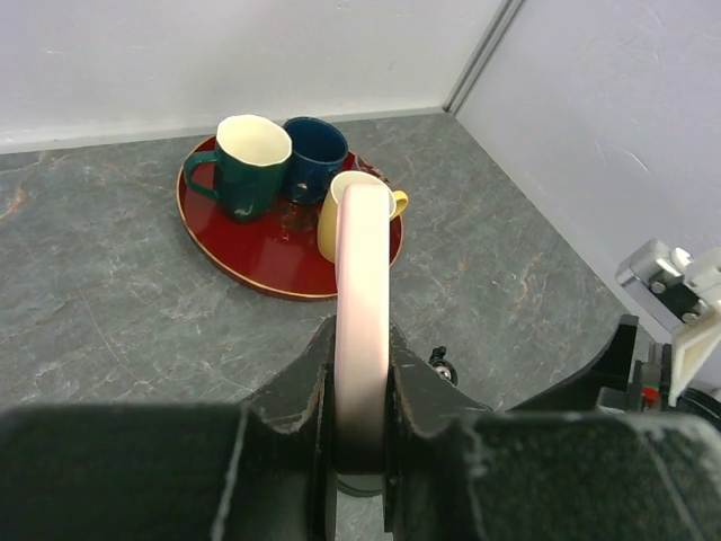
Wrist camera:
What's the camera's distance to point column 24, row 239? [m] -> about 0.453 m
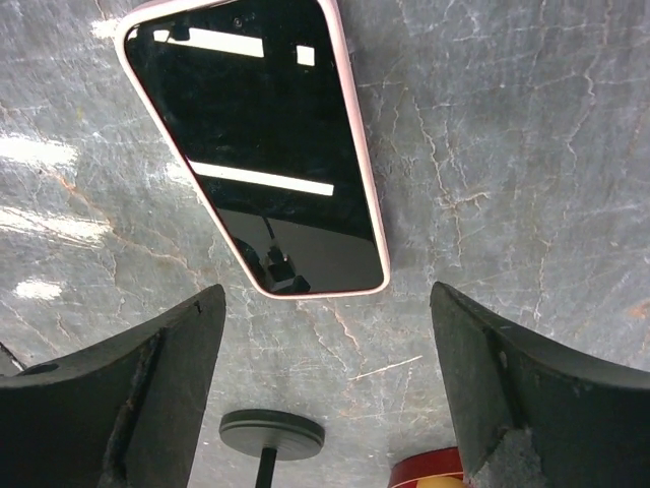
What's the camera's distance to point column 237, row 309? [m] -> about 0.260 m
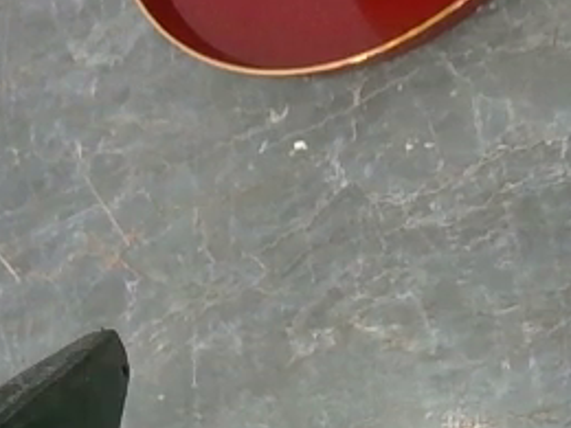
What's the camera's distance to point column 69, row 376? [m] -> about 0.127 m
